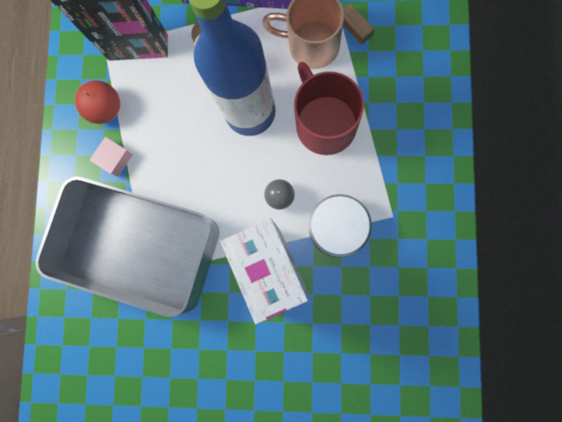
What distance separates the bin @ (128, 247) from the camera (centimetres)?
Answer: 67.8 cm, roughly.
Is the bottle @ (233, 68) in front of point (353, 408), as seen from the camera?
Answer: Yep
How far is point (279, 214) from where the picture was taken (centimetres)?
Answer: It's roughly 67.4 cm from the lens.
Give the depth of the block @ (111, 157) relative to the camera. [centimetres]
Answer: Around 67.2 cm.
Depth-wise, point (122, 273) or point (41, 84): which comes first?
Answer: Point (122, 273) is in front.
